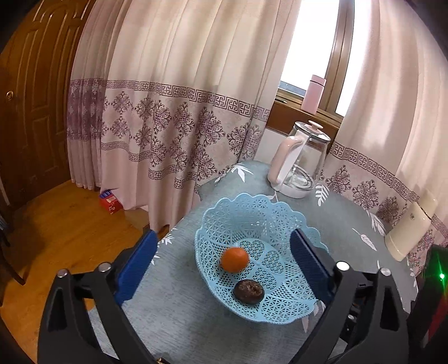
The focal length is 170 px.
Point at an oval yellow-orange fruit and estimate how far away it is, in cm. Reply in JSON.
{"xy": [234, 258], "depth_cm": 21.4}
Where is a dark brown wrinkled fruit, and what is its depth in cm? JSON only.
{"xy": [248, 291], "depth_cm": 18.3}
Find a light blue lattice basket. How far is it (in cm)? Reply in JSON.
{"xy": [254, 224], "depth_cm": 30.0}
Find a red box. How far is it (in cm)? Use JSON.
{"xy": [109, 202], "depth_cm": 104.8}
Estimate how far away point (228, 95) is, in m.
0.57
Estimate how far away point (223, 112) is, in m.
0.61
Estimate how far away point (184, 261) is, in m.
0.22
